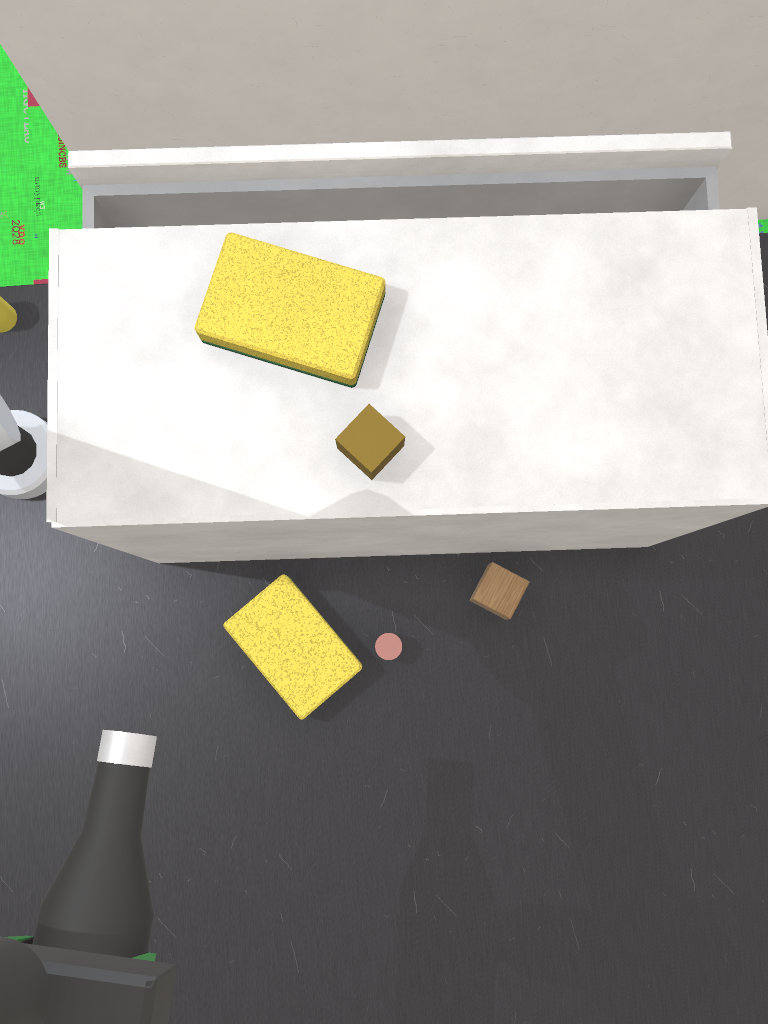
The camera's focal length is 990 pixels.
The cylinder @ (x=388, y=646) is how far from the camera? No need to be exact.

Roughly 0.88 metres.

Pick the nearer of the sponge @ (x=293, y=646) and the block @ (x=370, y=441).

The block.

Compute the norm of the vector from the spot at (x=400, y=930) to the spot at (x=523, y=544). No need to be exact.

Roughly 0.36 metres.

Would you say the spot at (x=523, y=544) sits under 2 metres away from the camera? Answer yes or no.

Yes.

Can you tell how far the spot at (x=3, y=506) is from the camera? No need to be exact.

Roughly 0.93 metres.

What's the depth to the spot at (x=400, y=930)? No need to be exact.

Roughly 0.88 metres.

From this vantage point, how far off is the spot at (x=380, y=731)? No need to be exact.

Roughly 0.91 metres.

